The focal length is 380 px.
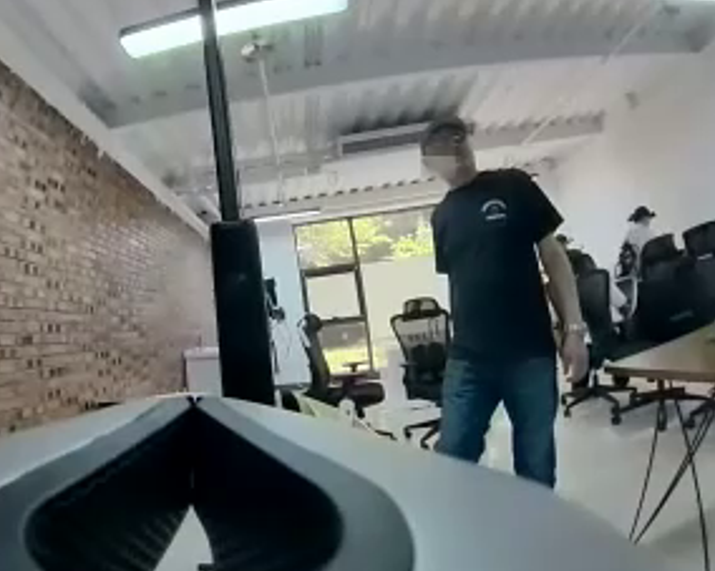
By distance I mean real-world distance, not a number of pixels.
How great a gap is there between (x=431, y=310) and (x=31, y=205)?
2.628 meters

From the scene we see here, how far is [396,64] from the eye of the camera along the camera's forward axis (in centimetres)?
236.6

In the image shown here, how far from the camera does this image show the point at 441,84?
9.555 ft

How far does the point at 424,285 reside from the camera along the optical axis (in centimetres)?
448.8

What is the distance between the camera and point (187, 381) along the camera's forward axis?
302.7 cm

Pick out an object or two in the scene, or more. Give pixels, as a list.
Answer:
- post (225, 277)

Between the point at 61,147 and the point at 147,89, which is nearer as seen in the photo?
the point at 61,147

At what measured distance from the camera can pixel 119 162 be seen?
6.877 feet

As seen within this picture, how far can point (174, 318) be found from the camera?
294.7cm

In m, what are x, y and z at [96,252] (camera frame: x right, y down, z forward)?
(-1.430, -0.144, 1.781)

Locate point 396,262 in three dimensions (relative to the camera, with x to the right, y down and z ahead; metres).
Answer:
(0.437, -0.248, 4.450)

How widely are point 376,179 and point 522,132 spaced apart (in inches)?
67.43

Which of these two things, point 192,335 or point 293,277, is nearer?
point 192,335

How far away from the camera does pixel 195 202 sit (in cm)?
351.7

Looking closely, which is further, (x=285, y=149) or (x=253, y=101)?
(x=285, y=149)

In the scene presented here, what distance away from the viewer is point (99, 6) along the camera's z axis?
1220 millimetres

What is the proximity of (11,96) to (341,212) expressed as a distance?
128.40 inches

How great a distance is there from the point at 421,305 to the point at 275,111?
1.809 meters
